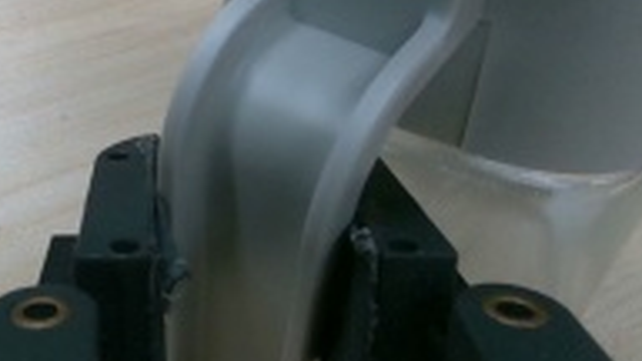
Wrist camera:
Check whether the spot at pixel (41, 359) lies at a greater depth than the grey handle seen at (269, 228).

no

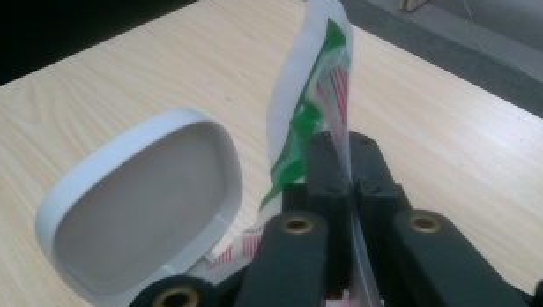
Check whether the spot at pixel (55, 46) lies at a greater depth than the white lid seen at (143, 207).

yes

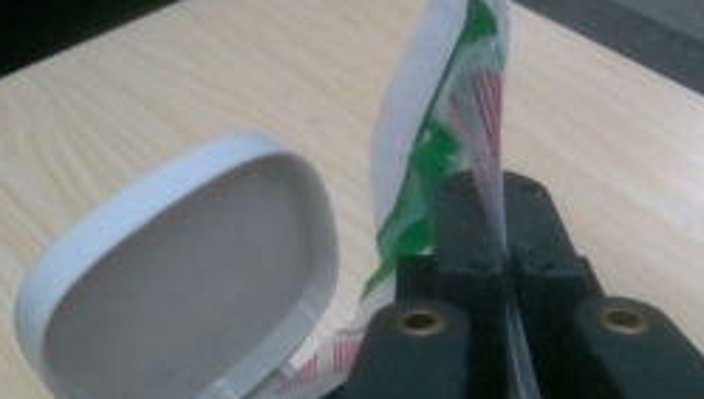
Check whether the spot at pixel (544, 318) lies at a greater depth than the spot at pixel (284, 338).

no

